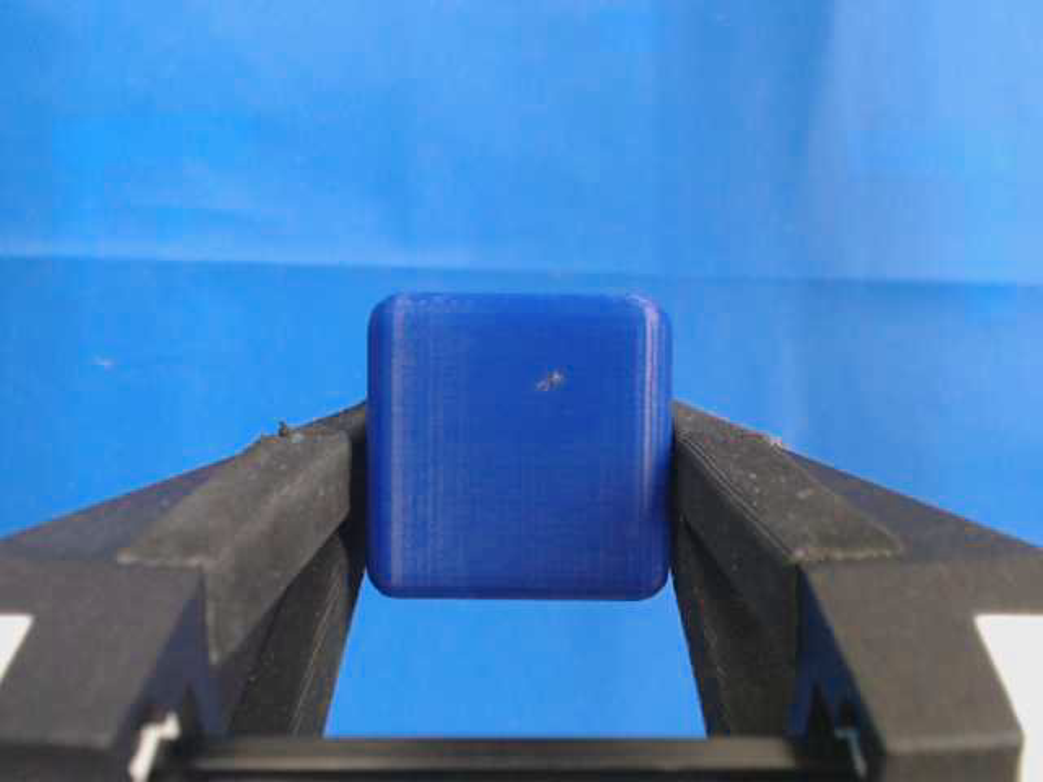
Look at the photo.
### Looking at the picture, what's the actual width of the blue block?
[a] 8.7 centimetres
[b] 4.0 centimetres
b

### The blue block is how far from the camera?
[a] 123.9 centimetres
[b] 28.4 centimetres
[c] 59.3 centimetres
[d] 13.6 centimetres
d

